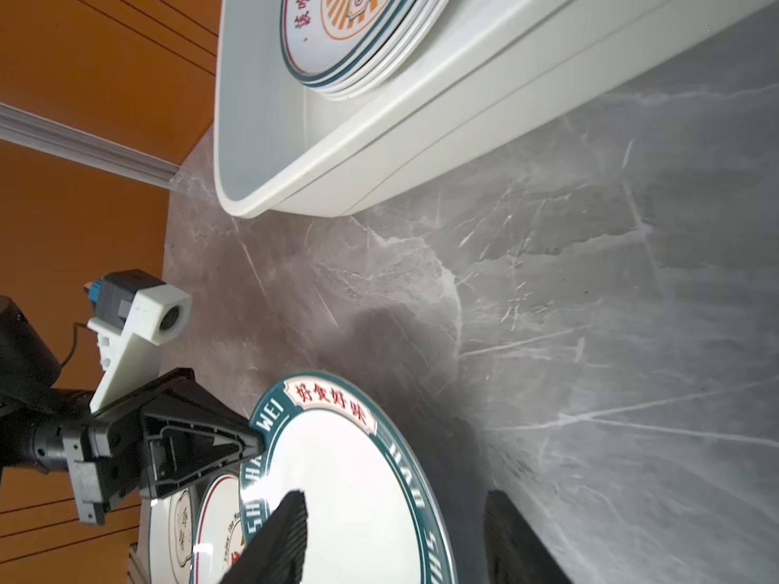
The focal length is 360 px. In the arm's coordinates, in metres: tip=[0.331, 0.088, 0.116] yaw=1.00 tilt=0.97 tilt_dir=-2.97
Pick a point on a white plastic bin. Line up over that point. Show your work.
White plastic bin: pixel (446, 108)
Where the gripper would land: (547, 450)
Gap right in the picture ~ 0.001 m
Gap up in the picture ~ 0.130 m
Picture right, in the arm's axes = (cos(yaw), sin(yaw)) = (cos(1.00), sin(1.00)) = (0.540, 0.841)
Picture up, in the arm's axes = (-sin(yaw), cos(yaw)) = (-0.841, 0.540)
Move = gap right * picture right + gap up * picture up = 0.001 * (0.540, 0.841) + 0.130 * (-0.841, 0.540) = (-0.109, 0.071) m
New position = tip + move = (0.331, 0.088) + (-0.109, 0.071) = (0.222, 0.159) m
Length of the move = sqrt((-0.109)**2 + 0.071**2) = 0.130 m
Lined up already (within 0.02 m)? 0.130 >= 0.02, so no
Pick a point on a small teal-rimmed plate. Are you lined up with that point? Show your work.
Small teal-rimmed plate: pixel (359, 493)
Where the gripper would land: (547, 450)
Gap right in the picture ~ -0.105 m
Gap up in the picture ~ -0.032 m
Picture right, in the arm's axes = (cos(yaw), sin(yaw)) = (cos(1.00), sin(1.00)) = (0.540, 0.841)
Picture up, in the arm's axes = (-sin(yaw), cos(yaw)) = (-0.841, 0.540)
Move = gap right * picture right + gap up * picture up = -0.105 * (0.540, 0.841) + (-0.032) * (-0.841, 0.540) = (-0.030, -0.106) m
New position = tip + move = (0.331, 0.088) + (-0.030, -0.106) = (0.301, -0.018) m
Length of the move = sqrt((-0.030)**2 + (-0.106)**2) = 0.110 m
Lined up (within 0.02 m)? 0.110 >= 0.02, so no
